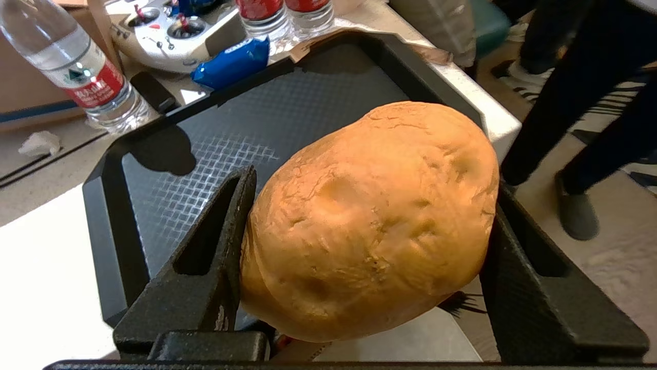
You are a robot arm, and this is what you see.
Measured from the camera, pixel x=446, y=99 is 38.3 centimeters away.
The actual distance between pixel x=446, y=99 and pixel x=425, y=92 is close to 3.1 centimeters.
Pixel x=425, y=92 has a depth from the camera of 40.4 centimeters.
